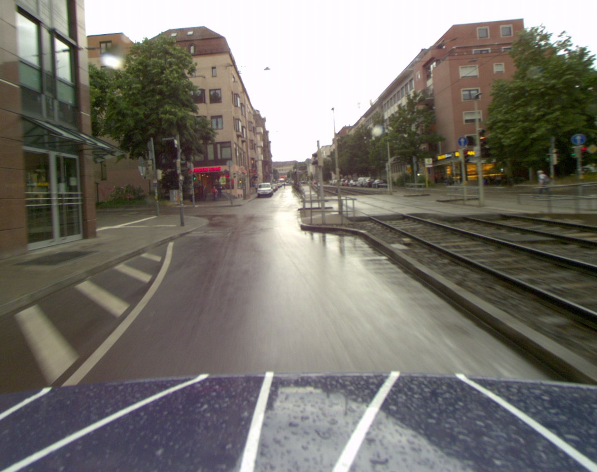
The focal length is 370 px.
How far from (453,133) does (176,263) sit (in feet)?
146

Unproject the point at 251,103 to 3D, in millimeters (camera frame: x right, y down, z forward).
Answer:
(-8965, -24410, 65468)

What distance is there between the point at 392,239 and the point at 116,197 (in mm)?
28895

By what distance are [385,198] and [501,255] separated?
2622 cm

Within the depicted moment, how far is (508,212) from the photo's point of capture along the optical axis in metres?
16.9

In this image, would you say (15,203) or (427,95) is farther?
(427,95)

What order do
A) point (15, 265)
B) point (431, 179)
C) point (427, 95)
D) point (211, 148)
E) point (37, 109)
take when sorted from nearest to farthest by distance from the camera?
point (15, 265)
point (37, 109)
point (211, 148)
point (427, 95)
point (431, 179)

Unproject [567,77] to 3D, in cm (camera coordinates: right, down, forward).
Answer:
(2190, -1312, 3083)

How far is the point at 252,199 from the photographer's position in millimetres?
39592

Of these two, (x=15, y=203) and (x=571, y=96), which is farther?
(x=571, y=96)

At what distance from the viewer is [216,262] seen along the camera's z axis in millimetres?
8383

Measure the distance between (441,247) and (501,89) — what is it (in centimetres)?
3052

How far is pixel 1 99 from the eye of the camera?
7219 mm

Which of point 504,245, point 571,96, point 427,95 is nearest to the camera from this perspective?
point 504,245

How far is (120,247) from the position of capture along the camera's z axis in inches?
399

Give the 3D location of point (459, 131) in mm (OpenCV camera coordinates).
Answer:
(19037, -12619, 44669)

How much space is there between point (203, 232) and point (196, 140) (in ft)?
71.4

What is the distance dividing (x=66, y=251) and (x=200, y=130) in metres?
27.3

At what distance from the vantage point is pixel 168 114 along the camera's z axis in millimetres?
27956

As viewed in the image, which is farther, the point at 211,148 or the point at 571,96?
the point at 211,148

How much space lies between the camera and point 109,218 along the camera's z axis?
21.9m

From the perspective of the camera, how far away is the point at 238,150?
149 feet

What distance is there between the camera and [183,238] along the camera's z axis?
1277 centimetres
